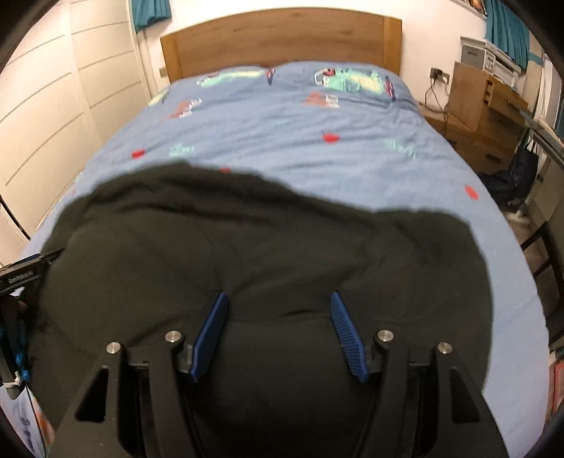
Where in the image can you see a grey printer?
(486,58)

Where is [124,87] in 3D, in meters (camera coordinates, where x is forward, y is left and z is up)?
(0.953, 1.096, 1.062)

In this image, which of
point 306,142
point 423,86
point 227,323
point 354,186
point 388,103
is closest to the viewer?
point 227,323

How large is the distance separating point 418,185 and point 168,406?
0.440m

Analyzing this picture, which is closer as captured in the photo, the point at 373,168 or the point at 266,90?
the point at 373,168

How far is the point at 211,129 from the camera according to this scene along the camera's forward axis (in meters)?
0.539

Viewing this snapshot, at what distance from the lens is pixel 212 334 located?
0.275 ft

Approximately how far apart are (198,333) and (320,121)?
22.83 inches

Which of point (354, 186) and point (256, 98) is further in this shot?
point (256, 98)

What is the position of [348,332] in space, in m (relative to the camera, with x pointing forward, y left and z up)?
(0.081, -0.029, -0.040)

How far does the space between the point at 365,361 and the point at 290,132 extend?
0.505 meters

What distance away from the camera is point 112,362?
49 millimetres

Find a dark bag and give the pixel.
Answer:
[522, 168]

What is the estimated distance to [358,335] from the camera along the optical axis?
74mm

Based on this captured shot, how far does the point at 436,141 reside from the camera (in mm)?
490

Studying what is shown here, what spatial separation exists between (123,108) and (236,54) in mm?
861

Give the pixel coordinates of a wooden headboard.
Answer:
[282, 39]

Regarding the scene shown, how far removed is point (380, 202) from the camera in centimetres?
30.9

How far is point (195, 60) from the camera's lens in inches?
39.84

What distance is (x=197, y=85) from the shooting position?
77.2 cm
